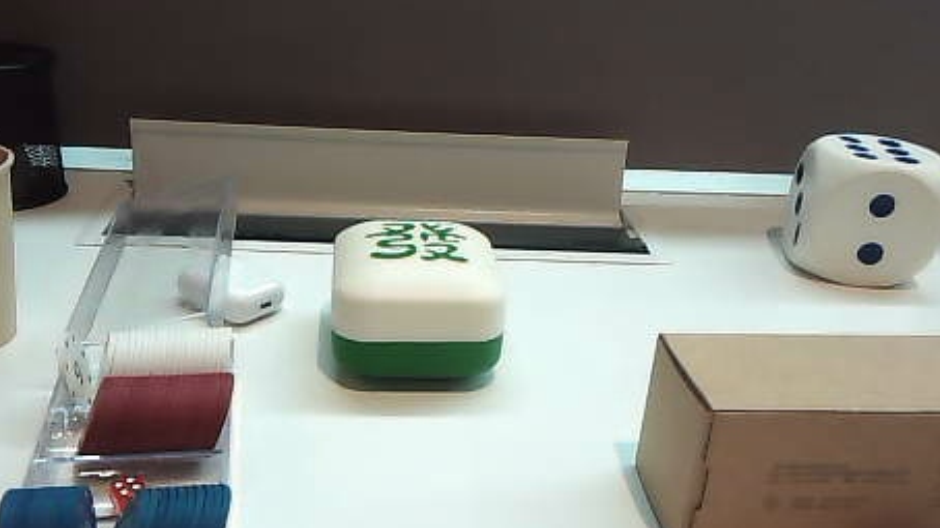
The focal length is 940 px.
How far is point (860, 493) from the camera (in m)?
0.359
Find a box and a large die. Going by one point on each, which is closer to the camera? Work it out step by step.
Box: at (798, 446), depth ≈ 34.8 cm
Large die: at (866, 206), depth ≈ 59.4 cm
Compare the depths: 34.8 < 59.4
Closer: box
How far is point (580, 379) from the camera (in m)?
0.490
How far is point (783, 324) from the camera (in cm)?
56.3
